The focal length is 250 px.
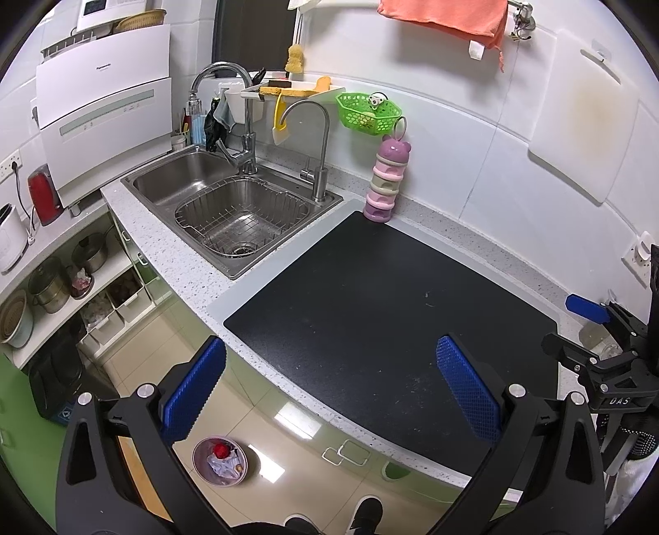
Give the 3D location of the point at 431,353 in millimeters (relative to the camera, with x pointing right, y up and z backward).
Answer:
(175, -148, -390)

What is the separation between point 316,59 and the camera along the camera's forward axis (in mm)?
537

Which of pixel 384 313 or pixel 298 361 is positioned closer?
pixel 298 361

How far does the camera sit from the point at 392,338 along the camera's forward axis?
404 millimetres

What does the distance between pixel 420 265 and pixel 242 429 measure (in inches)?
39.00

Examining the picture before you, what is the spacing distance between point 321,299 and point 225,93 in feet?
2.349

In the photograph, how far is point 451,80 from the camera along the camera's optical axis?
1.333 ft

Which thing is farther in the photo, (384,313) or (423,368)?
(384,313)

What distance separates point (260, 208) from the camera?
2.530ft

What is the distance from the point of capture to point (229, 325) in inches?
14.93

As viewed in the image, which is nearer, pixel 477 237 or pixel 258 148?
pixel 477 237

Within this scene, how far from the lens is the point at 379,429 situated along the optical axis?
11.61 inches

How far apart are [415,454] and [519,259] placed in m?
0.539

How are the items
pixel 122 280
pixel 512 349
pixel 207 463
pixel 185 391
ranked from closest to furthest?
pixel 185 391, pixel 512 349, pixel 207 463, pixel 122 280

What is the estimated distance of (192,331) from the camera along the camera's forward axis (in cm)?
119.8

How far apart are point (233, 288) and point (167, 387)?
1.266ft

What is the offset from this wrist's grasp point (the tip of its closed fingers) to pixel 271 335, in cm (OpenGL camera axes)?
(-9.1, -7.3, -25.0)

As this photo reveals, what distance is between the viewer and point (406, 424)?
300mm

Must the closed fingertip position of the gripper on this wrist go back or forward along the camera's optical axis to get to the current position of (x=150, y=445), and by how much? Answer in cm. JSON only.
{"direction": "back", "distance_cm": 8.9}

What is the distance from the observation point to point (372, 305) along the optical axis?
0.450m

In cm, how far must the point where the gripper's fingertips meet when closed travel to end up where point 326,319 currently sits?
29.0

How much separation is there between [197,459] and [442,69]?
141.7 cm

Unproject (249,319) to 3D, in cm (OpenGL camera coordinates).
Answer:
(-13.0, -8.6, -39.4)

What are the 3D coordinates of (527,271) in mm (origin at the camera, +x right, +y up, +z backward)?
(531, -14, -527)

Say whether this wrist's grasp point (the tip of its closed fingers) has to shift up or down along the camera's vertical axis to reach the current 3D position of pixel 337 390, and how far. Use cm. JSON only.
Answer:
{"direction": "down", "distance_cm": 14.2}

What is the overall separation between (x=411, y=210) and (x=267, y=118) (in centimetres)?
57.0

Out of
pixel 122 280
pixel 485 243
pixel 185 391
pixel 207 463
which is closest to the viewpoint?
pixel 185 391
